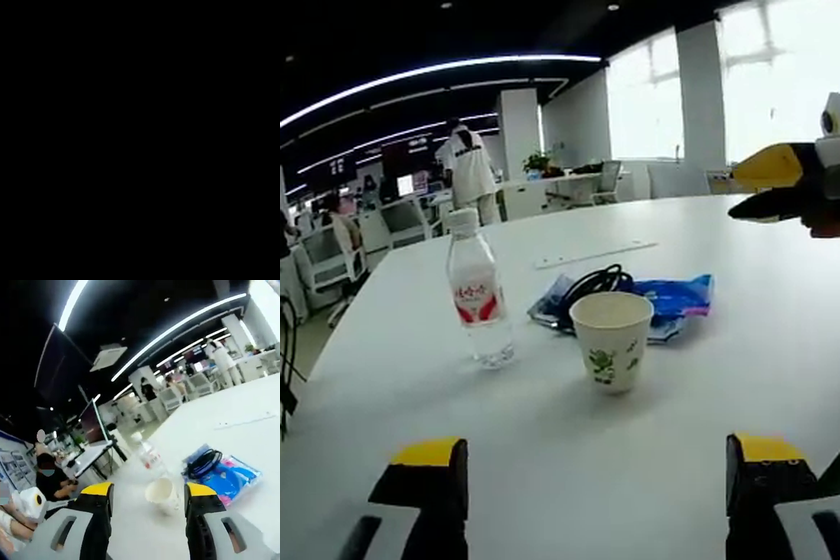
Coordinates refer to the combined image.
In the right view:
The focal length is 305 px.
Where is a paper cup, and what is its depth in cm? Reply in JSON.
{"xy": [611, 341], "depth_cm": 25.1}
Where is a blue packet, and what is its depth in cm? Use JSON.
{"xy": [675, 301], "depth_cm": 38.7}
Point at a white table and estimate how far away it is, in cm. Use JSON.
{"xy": [775, 352], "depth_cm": 31.6}
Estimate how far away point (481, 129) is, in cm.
519.5
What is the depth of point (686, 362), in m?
0.319
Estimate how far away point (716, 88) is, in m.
2.372
